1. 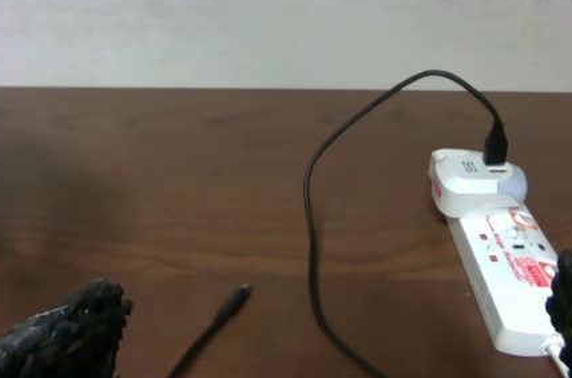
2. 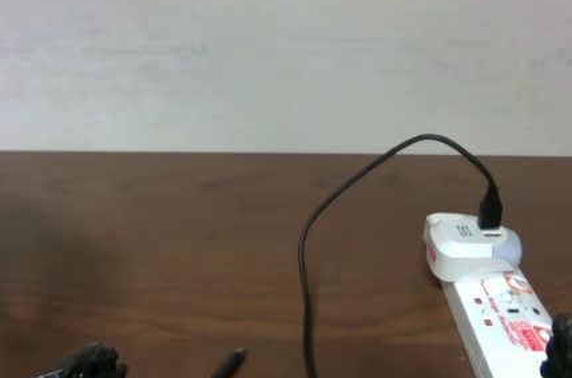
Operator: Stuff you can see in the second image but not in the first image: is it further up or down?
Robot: up
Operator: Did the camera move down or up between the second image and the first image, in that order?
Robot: down
